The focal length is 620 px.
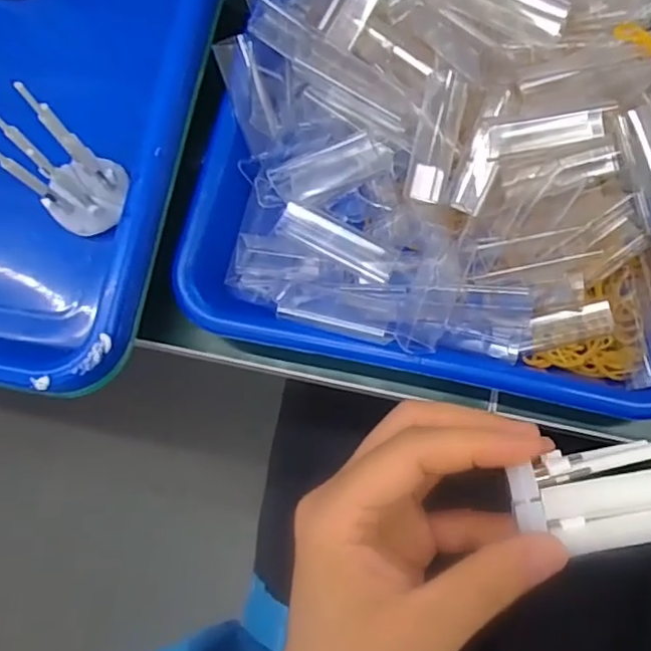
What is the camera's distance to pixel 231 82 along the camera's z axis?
1.018 ft

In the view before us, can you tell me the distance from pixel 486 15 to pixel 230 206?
152mm

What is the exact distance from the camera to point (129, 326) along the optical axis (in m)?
0.295

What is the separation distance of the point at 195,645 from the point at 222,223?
194mm

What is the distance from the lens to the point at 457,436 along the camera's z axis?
20.9cm

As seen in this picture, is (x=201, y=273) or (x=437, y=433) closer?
(x=437, y=433)

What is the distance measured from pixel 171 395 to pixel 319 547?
3.443ft

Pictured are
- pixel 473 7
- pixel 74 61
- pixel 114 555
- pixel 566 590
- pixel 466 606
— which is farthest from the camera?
pixel 114 555

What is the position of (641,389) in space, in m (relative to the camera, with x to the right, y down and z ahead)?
(0.144, 0.029, 0.264)

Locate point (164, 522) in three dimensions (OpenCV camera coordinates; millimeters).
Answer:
(-296, 371, 1207)

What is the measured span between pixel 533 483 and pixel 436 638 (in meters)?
0.059

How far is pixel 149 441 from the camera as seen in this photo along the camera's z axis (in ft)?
3.902

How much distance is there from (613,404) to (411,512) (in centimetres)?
10.9

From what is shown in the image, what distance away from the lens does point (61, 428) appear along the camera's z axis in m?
1.066

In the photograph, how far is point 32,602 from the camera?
3.514 feet

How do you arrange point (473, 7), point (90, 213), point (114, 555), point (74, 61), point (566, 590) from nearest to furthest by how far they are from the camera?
1. point (473, 7)
2. point (90, 213)
3. point (566, 590)
4. point (74, 61)
5. point (114, 555)

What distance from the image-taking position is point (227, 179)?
1.042 ft

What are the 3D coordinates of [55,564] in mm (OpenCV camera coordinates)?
(-440, 396, 1090)

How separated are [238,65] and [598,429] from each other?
0.249 m

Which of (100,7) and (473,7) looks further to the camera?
(100,7)

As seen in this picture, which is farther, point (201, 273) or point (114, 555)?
point (114, 555)

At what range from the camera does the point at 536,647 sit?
1.069ft

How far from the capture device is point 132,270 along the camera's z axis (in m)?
0.300
